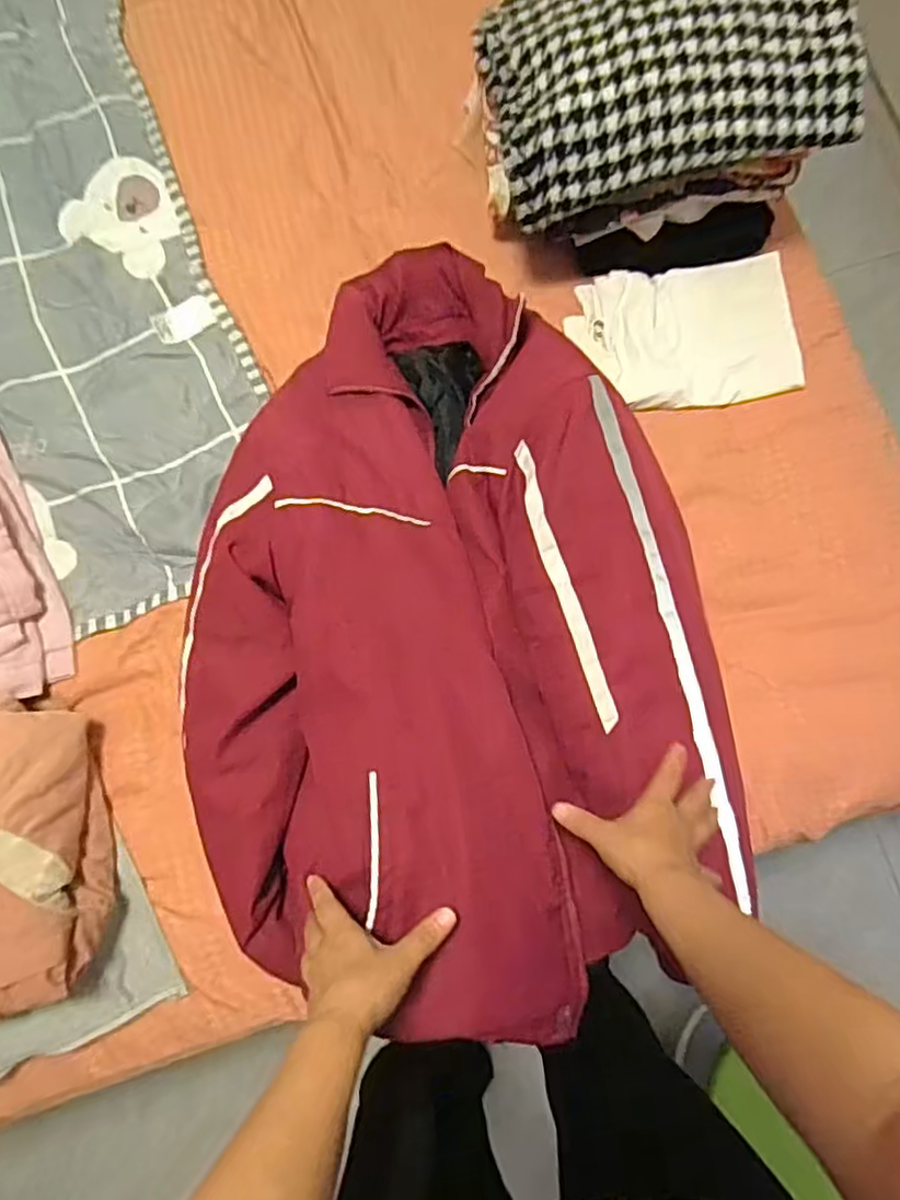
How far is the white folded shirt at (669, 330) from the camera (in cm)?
83.4
